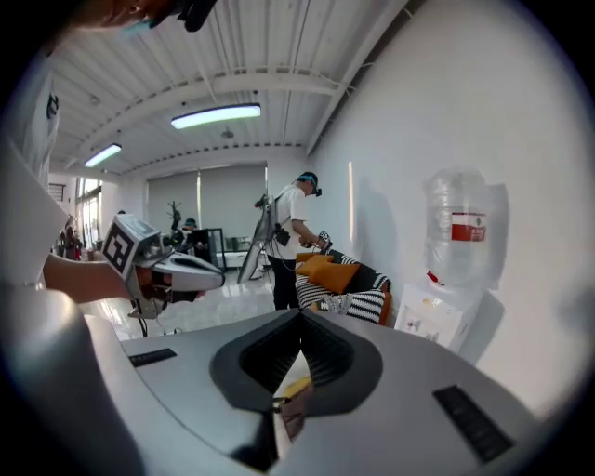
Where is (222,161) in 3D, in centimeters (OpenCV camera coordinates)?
(-170.8, -168.4, 260.8)

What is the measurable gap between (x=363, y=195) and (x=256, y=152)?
2.579m

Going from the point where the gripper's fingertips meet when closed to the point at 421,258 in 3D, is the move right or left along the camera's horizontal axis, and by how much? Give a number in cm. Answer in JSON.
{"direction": "right", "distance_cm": 76.6}

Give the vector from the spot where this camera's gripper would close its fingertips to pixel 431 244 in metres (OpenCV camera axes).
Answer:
(0.551, -0.030, 0.354)

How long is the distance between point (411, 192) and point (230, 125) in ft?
8.914

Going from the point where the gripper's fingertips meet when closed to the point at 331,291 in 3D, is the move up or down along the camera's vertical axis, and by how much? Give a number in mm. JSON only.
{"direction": "down", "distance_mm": 464}

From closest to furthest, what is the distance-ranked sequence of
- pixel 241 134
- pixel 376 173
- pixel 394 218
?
pixel 394 218 < pixel 376 173 < pixel 241 134

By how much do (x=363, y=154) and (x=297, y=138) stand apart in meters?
1.926

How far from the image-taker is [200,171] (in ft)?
8.797

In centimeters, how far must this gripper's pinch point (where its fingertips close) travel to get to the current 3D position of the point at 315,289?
140.8

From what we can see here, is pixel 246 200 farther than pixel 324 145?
Yes

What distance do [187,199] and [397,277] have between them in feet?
13.111

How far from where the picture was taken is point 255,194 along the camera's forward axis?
2.983 meters

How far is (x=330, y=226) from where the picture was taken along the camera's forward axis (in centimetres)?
216.0

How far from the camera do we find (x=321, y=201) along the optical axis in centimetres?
250.3

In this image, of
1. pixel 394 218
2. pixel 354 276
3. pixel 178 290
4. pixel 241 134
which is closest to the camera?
pixel 178 290

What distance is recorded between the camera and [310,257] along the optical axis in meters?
2.288

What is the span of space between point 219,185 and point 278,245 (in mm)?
2646

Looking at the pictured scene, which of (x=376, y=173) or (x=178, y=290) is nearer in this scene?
(x=178, y=290)

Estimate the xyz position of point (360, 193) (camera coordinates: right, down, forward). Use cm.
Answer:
(61.7, -46.6, 136.6)

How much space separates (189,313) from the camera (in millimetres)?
1353

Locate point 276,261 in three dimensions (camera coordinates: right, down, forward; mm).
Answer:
(-218, 208, 1232)

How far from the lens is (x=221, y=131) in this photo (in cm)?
195.6

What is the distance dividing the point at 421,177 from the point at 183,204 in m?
4.052

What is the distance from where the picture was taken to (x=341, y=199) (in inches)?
69.88

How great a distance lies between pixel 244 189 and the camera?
292.6cm

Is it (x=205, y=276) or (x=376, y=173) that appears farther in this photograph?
(x=376, y=173)
